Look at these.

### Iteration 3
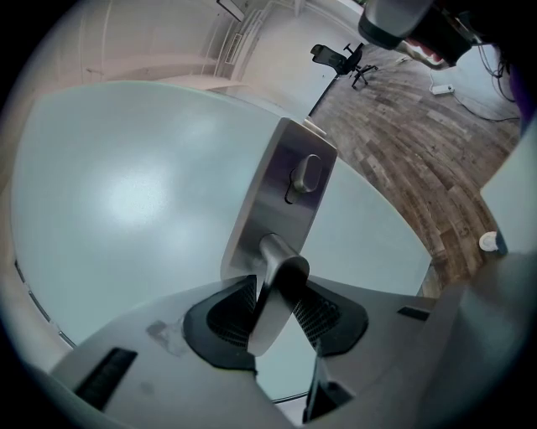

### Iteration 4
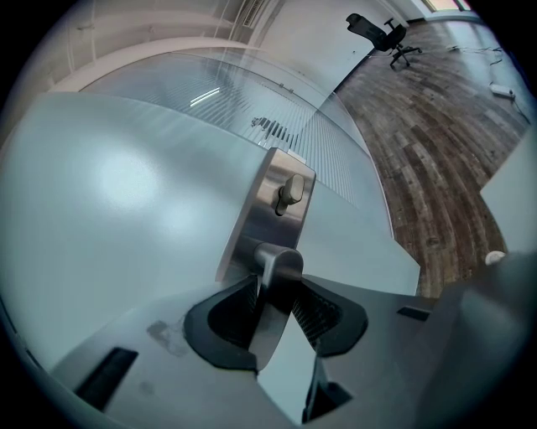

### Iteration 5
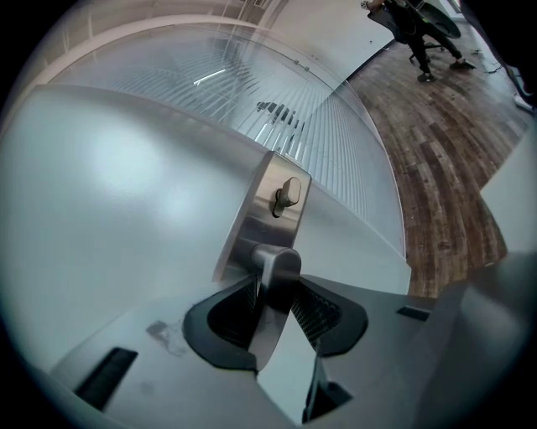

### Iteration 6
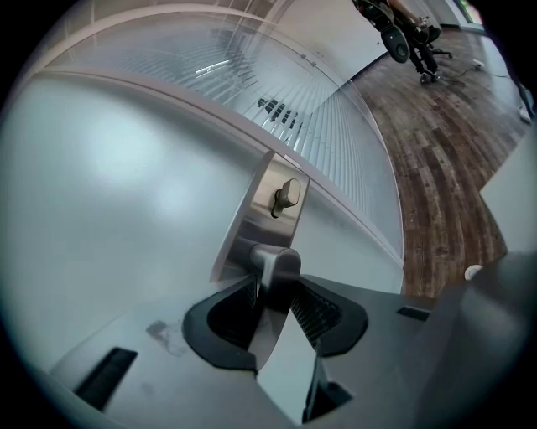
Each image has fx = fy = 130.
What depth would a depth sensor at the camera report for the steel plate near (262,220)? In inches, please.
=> 4.8
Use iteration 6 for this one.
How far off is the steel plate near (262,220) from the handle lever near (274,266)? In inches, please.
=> 2.0
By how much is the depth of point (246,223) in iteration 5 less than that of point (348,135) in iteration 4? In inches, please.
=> 35.5
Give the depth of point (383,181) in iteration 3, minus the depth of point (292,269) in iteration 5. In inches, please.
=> 32.0
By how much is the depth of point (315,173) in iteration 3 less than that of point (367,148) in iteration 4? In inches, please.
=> 43.6
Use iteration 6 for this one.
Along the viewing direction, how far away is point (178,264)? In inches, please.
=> 4.8
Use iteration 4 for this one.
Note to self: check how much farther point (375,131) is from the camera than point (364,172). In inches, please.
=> 12.4
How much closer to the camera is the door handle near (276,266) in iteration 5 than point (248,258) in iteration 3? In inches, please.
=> 1.3
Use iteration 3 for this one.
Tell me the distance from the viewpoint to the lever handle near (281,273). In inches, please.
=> 3.0
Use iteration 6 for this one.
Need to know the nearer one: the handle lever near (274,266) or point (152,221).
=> handle lever near (274,266)
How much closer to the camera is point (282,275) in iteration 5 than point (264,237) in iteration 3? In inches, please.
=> 1.3
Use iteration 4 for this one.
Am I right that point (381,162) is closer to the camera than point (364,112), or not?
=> Yes.
